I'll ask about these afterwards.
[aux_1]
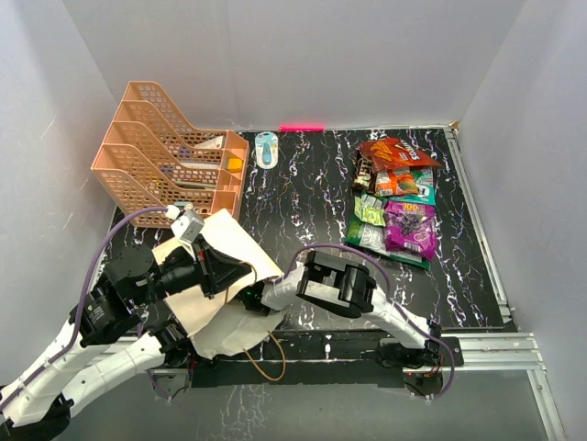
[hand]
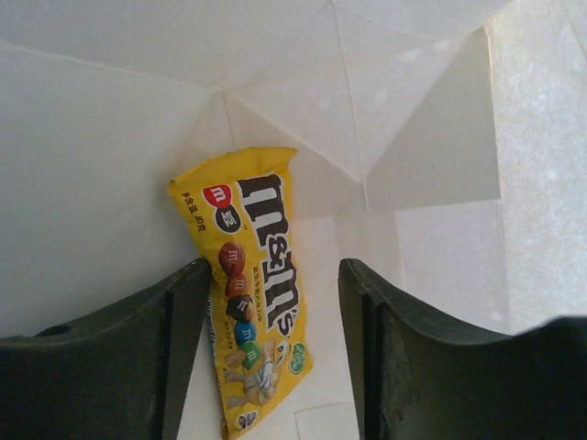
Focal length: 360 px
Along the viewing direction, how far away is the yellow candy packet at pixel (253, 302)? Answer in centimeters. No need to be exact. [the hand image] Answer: 15 centimetres
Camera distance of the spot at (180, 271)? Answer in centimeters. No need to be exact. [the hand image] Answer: 12 centimetres
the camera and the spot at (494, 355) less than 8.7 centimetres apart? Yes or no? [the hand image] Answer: Yes
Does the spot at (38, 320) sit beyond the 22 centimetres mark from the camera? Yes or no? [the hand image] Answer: No
